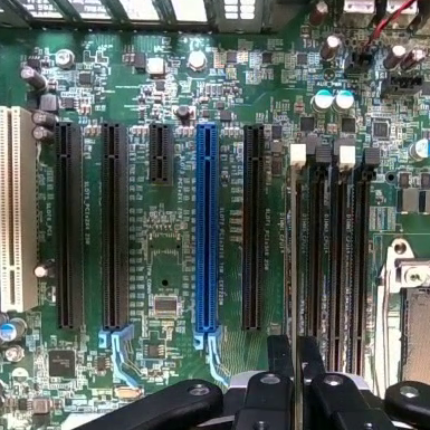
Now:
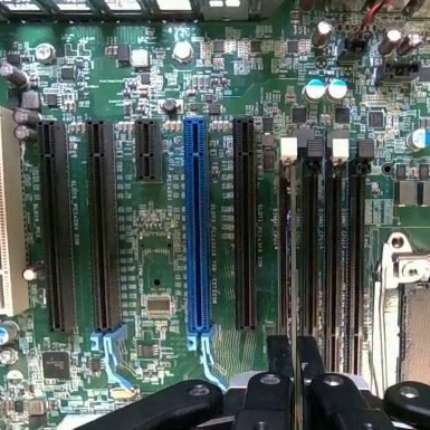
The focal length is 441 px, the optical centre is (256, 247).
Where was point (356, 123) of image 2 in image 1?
[362, 133]
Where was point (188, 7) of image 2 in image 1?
[204, 19]
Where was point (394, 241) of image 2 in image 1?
[397, 247]
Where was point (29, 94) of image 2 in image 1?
[47, 97]
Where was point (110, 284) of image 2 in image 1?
[119, 283]
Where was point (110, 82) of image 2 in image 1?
[125, 87]
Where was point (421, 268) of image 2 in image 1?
[423, 274]
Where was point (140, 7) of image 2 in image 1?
[158, 17]
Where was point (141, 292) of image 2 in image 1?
[149, 292]
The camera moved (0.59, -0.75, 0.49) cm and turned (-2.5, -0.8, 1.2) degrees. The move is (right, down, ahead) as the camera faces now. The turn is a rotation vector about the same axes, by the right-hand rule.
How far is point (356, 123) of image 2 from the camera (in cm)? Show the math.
In image 1: (362, 133)
Lens distortion: small
With the camera's turn undone = (362, 133) rotated by (2.5, 0.8, -1.2) degrees = (367, 109)
Parallax in y = 109 - 123 = -14 px
Pixels from centre = 109 - 247 = -138 px
Depth = (focal length × move down - pixels from centre × move ahead) / parallax = (441 × (-0.75) - (-138) × 0.49) / (-14) = (-330.75 - (-67.62)) / (-14) = -263.13 / (-14) = 18.8 cm
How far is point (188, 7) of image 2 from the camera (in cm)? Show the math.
In image 1: (204, 19)
Lens distortion: small
With the camera's turn undone = (204, 19) rotated by (2.5, 0.8, -1.2) degrees = (204, -4)
Parallax in x = 204 - 188 = 16 px
Pixels from centre = 204 - 256 = -52 px
Depth = (focal length × move right - pixels from centre × move ahead) / parallax = (441 × 0.59 - (-52) × 0.49) / 16 = (260.19 - (-25.48)) / 16 = 285.67 / 16 = 17.9 cm
